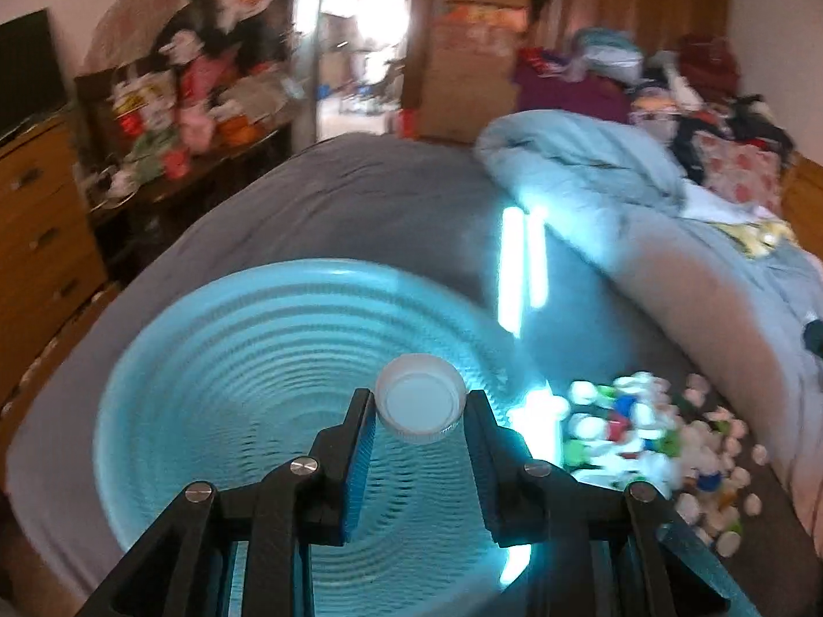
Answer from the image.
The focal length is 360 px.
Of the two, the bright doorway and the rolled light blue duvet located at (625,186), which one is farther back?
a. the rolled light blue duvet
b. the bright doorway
b.
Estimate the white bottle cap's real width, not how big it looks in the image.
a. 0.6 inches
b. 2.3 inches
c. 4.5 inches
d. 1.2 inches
d.
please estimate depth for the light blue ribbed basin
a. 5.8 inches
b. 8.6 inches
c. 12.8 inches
c.
